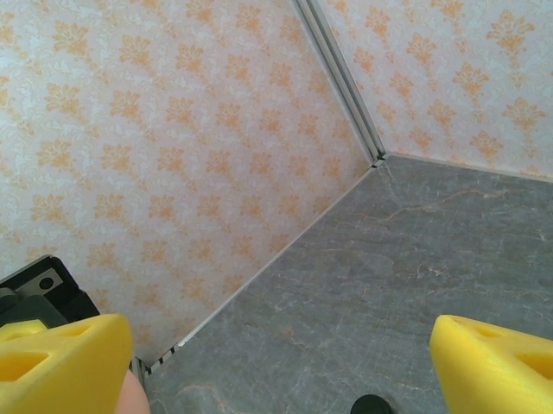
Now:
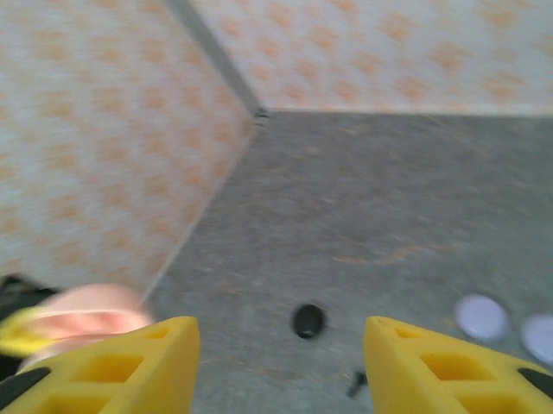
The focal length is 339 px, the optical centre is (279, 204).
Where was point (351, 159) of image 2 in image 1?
[477, 228]
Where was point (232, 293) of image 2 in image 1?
[294, 345]
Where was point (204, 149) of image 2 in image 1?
[309, 181]
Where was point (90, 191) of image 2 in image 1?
[190, 197]
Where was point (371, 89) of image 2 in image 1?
[524, 147]
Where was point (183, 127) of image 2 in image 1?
[294, 154]
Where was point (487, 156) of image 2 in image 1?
out of view
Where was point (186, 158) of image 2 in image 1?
[288, 185]
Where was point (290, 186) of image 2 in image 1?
[392, 242]
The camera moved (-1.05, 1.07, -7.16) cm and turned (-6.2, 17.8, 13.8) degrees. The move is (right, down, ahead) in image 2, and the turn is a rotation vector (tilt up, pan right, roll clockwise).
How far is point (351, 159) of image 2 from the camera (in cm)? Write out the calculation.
In image 1: (477, 228)
Lens distortion: small
With the camera's turn undone = (477, 228) rotated by (6.2, -17.8, -13.8) degrees = (351, 160)
Shift in y = 160 − 159 = 1 px, too small to triangulate
Depth ≈ 64.1 cm
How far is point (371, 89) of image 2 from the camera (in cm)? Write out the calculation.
In image 1: (524, 147)
Lens distortion: small
With the camera's turn undone = (524, 147) rotated by (6.2, -17.8, -13.8) degrees = (374, 81)
Shift in y = 81 − 89 = -8 px, too small to triangulate
Depth ≈ 66.9 cm
